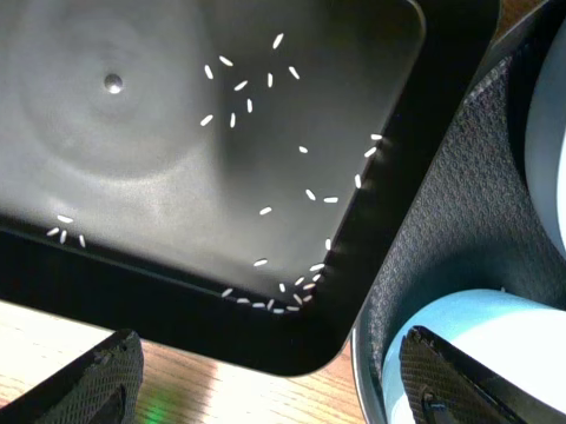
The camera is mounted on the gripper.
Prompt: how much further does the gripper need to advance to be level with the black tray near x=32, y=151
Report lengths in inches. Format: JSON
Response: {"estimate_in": 4.7}

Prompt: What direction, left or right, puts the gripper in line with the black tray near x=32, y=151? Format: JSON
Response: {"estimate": "left"}

